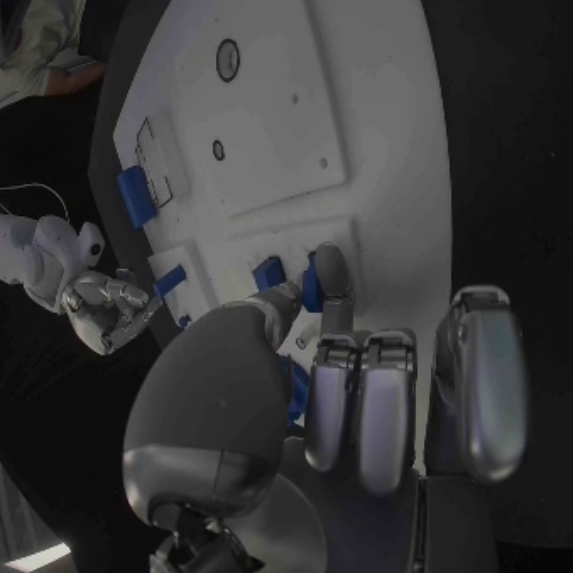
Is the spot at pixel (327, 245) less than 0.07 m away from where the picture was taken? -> no
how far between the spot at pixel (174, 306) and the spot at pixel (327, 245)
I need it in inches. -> My estimate is 10.8 in.
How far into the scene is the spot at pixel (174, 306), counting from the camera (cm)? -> That's 32.3 cm.
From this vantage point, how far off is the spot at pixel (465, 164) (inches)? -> 3.1 in.
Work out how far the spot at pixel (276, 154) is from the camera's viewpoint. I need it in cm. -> The camera is 12.6 cm from the spot at pixel (276, 154).
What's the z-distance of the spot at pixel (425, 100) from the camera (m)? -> About 0.078 m from the camera.
